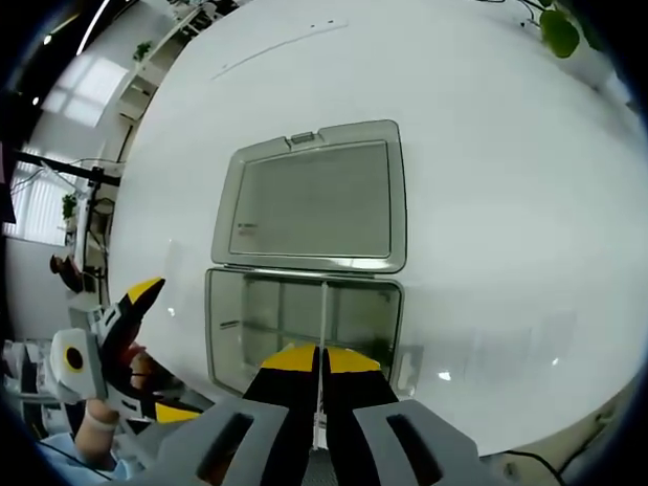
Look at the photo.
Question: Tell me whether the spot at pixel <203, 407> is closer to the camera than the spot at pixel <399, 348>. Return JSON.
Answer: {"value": false}

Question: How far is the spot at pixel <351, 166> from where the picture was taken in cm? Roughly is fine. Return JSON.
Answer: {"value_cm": 16}

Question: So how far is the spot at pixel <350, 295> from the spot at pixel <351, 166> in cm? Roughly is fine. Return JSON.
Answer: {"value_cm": 10}

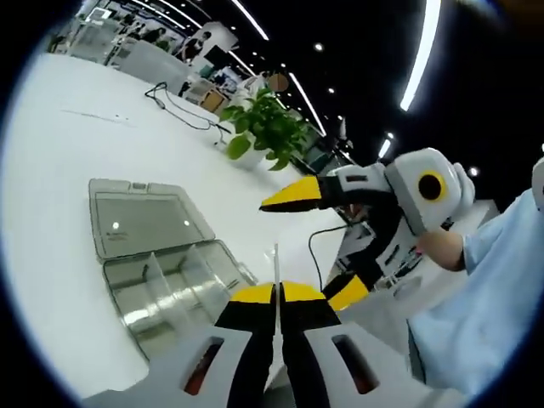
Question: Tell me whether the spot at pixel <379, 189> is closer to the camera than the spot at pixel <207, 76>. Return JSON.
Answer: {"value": true}

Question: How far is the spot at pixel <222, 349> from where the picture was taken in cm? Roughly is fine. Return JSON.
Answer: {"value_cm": 4}

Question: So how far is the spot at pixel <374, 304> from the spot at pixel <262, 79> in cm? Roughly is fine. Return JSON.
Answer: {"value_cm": 164}

